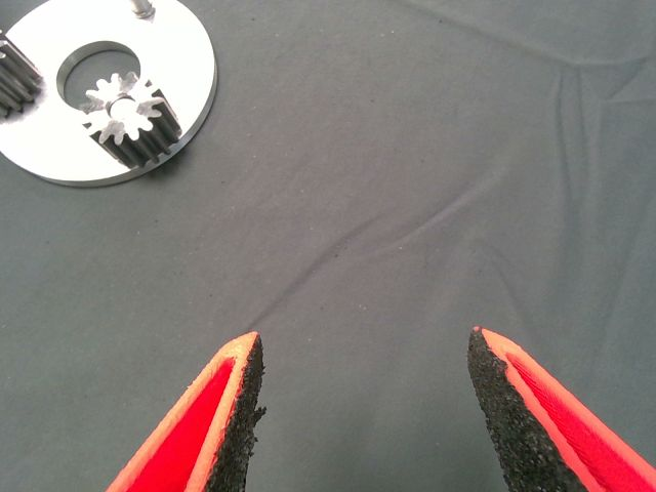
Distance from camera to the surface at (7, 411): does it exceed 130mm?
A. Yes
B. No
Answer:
A
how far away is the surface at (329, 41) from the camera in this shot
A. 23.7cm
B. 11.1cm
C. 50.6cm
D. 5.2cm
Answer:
A
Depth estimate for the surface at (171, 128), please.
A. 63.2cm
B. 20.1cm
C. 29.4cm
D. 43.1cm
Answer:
B
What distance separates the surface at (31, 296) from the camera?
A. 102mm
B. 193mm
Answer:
B
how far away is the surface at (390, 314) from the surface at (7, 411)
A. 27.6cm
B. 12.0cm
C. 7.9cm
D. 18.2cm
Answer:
D
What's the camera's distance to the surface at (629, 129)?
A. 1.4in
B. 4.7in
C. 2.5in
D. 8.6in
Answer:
D
